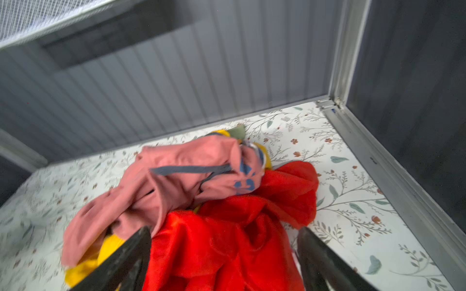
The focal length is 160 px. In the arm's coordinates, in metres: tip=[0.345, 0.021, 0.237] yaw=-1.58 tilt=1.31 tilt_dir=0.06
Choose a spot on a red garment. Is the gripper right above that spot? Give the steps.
Red garment: pixel (227, 246)
Spot straight below the gripper: (250, 278)
Error right in the picture ≈ -0.018 m
Error up in the picture ≈ 0.021 m
Picture right, in the arm's axes = (cos(yaw), sin(yaw)) = (cos(-1.58), sin(-1.58)) = (-0.009, -1.000)
Picture up, in the arm's axes = (-sin(yaw), cos(yaw)) = (1.000, -0.009)
Move = error right · picture right + error up · picture up = -0.018 · (-0.009, -1.000) + 0.021 · (1.000, -0.009) = (0.021, 0.018) m
New position = tip + move = (0.345, 0.021) + (0.021, 0.018) = (0.366, 0.039) m
Length of the move = √(0.021² + 0.018²) = 0.028 m
Lined up (within 0.02 m)? 0.028 ≥ 0.02, so no
